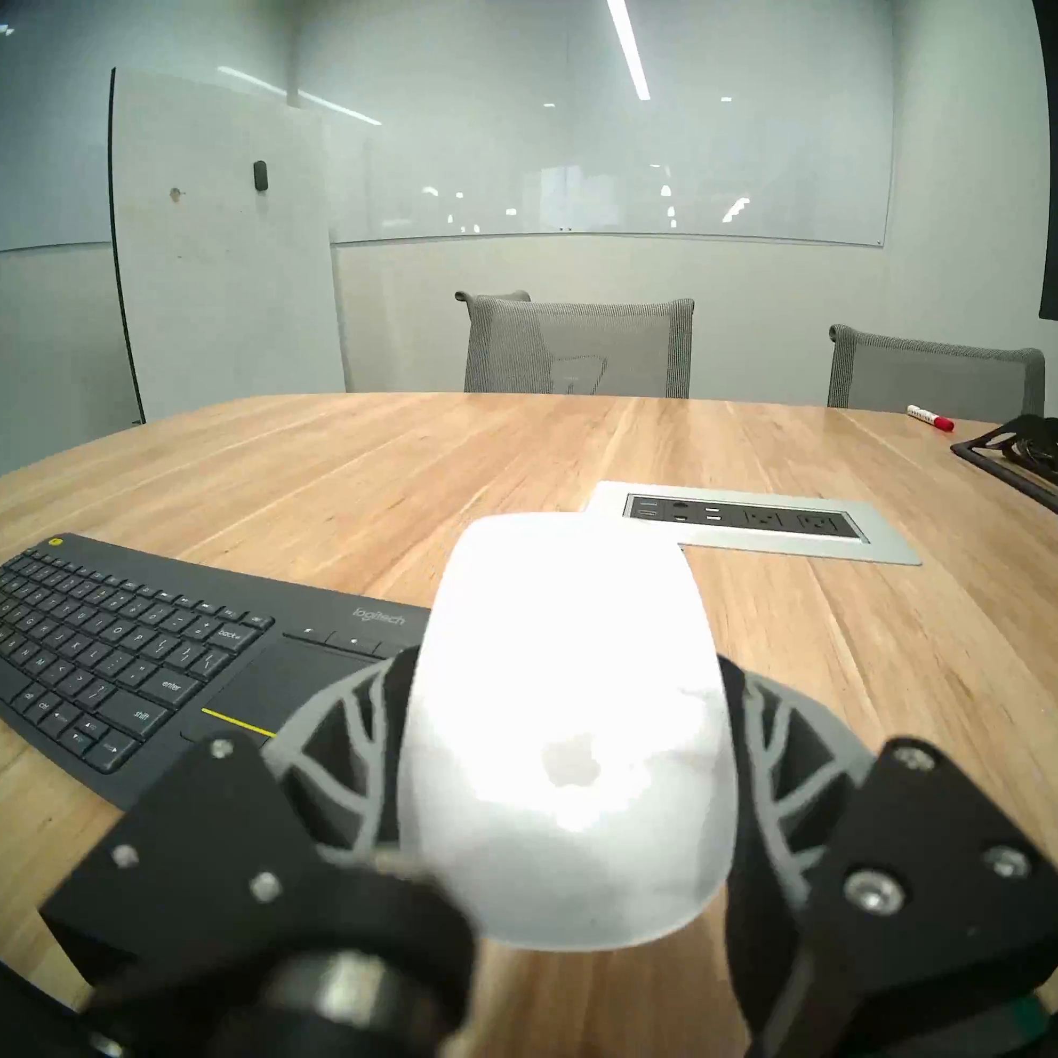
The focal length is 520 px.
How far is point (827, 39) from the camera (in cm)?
188.6
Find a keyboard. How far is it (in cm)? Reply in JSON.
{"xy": [107, 651], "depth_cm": 21.3}
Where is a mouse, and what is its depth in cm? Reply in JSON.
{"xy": [567, 762], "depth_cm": 9.0}
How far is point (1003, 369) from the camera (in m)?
0.891
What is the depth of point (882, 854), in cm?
5.4
